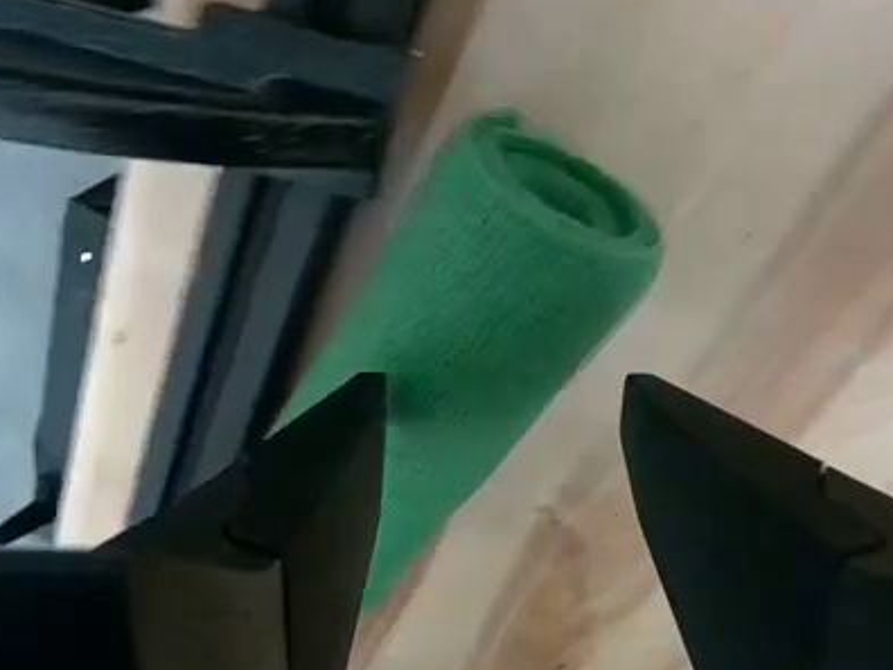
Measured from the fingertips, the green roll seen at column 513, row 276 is 2 cm away.
